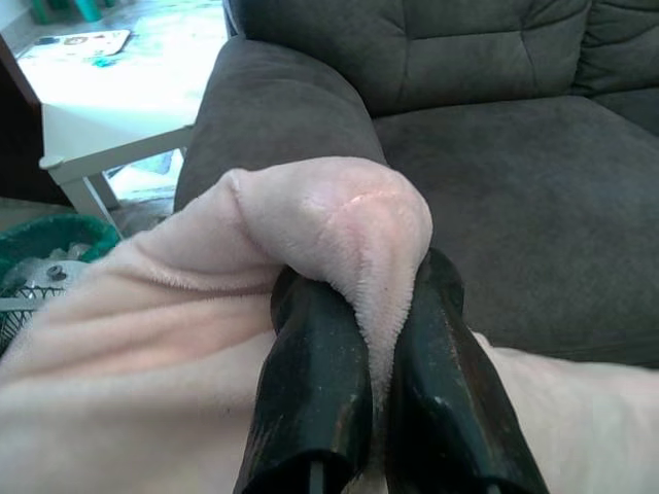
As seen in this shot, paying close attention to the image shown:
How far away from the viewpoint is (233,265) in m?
0.103

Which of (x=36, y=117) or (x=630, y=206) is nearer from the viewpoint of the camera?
(x=630, y=206)

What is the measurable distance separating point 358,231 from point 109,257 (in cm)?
8.1

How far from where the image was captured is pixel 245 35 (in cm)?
72.8

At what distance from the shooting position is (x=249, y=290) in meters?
0.108

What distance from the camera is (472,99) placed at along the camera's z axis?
2.645ft

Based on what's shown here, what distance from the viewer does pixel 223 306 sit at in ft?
0.358

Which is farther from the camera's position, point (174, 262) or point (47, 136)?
point (47, 136)

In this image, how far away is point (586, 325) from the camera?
1.621ft

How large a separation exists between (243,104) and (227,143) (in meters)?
0.098

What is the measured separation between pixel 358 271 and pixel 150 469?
76 mm

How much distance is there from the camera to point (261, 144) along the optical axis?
0.470m

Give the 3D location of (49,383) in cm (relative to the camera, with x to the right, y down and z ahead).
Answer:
(-6.8, 3.4, 9.9)

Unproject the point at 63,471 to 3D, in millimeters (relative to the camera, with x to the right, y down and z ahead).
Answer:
(-62, 53, 95)

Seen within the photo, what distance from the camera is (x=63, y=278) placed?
550mm

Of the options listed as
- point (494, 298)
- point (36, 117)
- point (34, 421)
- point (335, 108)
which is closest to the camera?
point (34, 421)
